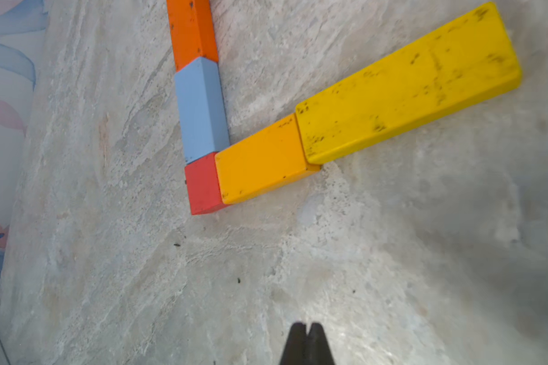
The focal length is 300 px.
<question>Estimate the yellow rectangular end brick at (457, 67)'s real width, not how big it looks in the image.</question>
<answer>3.1 centimeters</answer>
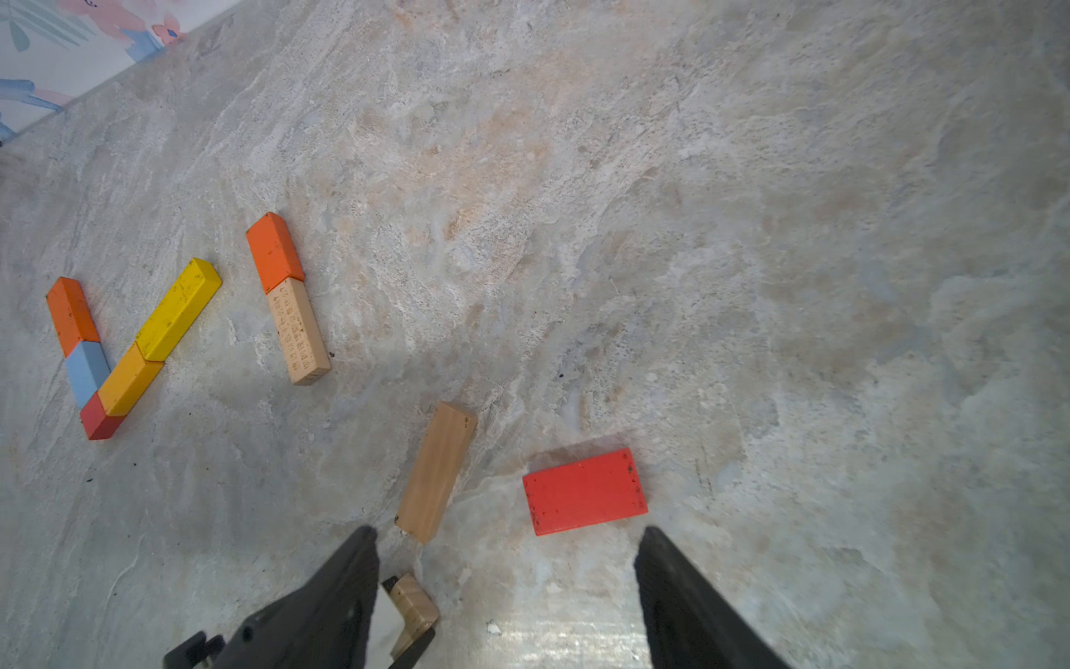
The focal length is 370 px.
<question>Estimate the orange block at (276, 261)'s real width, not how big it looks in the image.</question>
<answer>3.4 centimeters</answer>
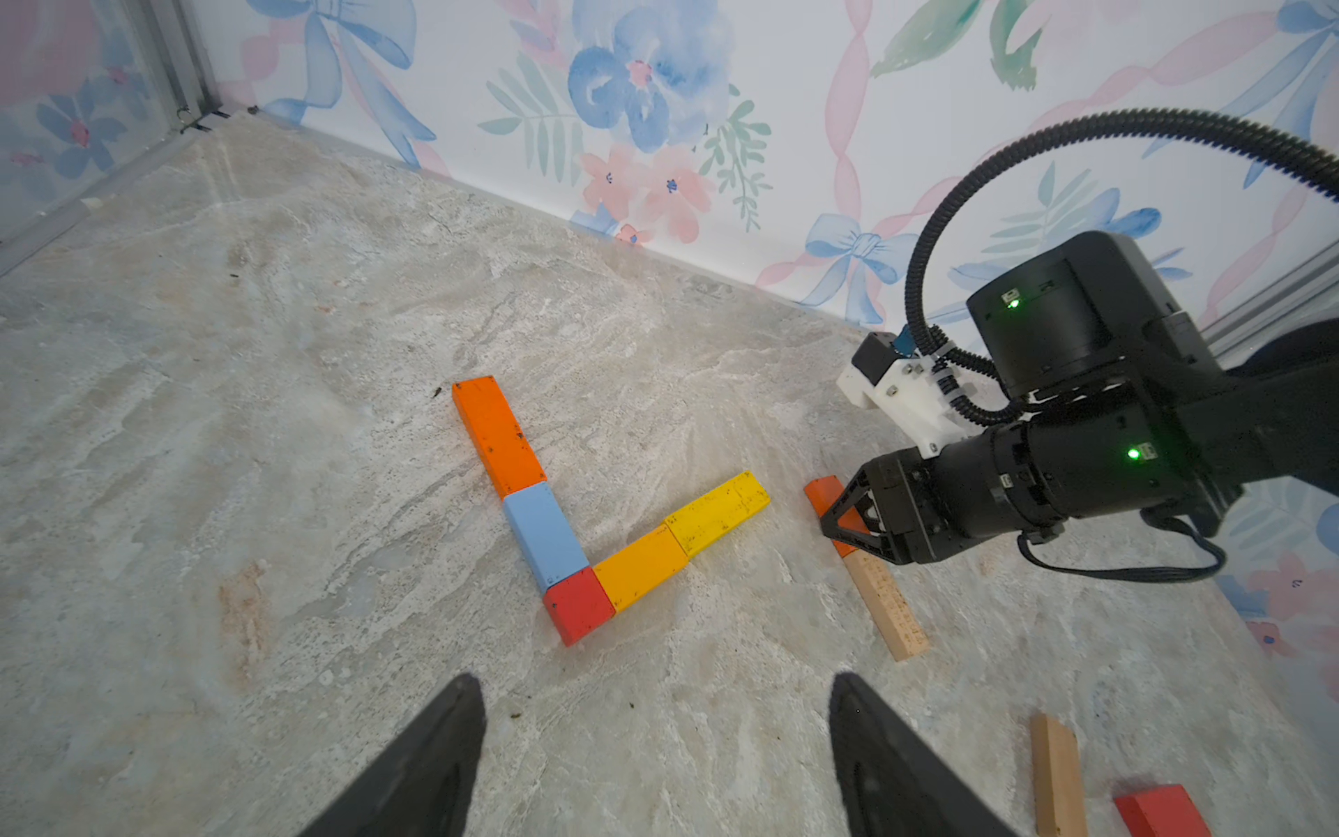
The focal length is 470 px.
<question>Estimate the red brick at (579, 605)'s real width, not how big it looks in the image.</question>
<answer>3.2 centimeters</answer>
